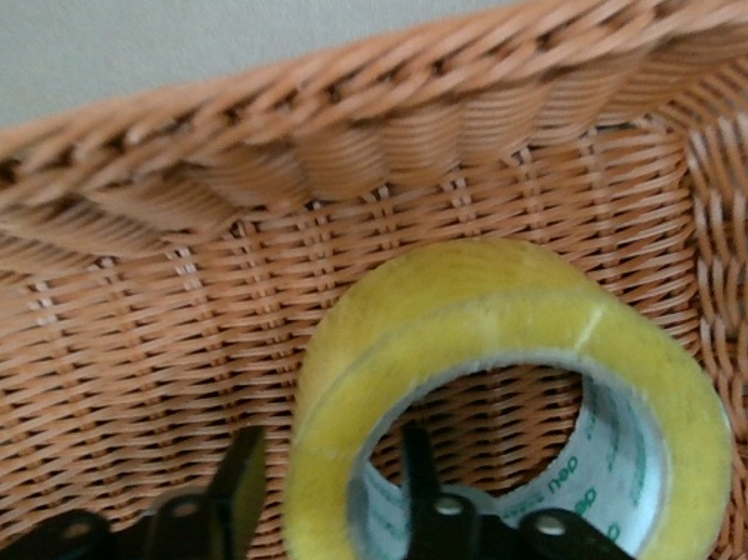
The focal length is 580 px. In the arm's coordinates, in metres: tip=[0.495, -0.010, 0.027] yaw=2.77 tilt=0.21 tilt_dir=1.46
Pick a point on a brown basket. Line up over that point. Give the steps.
Brown basket: pixel (117, 270)
Where the gripper would land: (331, 460)
Error right in the image ≈ -0.062 m
Error up in the image ≈ 0.051 m
Image right, in the arm's axes = (cos(yaw), sin(yaw)) = (cos(2.77), sin(2.77)) = (-0.932, 0.363)
Image up, in the arm's axes = (-sin(yaw), cos(yaw)) = (-0.363, -0.932)
Move = error right · image right + error up · image up = -0.062 · (-0.932, 0.363) + 0.051 · (-0.363, -0.932) = (0.039, -0.070) m
New position = tip + move = (0.495, -0.010) + (0.039, -0.070) = (0.534, -0.080) m
Length of the move = √(0.039² + (-0.070)²) = 0.080 m
Lined up already (within 0.02 m)? 0.080 ≥ 0.02, so no
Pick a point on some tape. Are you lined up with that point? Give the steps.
Tape: pixel (449, 310)
Where the gripper would land: (331, 460)
Error right in the image ≈ 0.028 m
Error up in the image ≈ 0.056 m
Image right, in the arm's axes = (cos(yaw), sin(yaw)) = (cos(2.77), sin(2.77)) = (-0.932, 0.363)
Image up, in the arm's axes = (-sin(yaw), cos(yaw)) = (-0.363, -0.932)
Move = error right · image right + error up · image up = 0.028 · (-0.932, 0.363) + 0.056 · (-0.363, -0.932) = (-0.046, -0.042) m
New position = tip + move = (0.495, -0.010) + (-0.046, -0.042) = (0.449, -0.052) m
Length of the move = √((-0.046)² + (-0.042)²) = 0.062 m
Lined up (within 0.02 m)? 0.062 ≥ 0.02, so no
